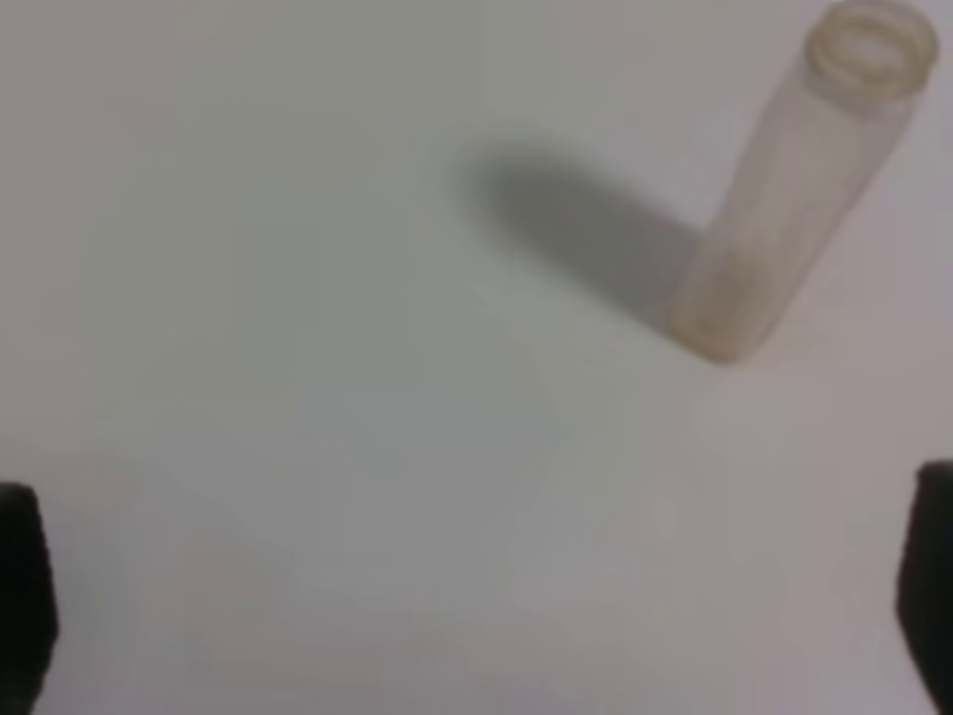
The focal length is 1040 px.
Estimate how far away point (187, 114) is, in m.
0.448
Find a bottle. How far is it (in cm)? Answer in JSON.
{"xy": [833, 124], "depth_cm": 30.0}
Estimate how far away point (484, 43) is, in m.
0.485
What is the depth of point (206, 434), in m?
0.349
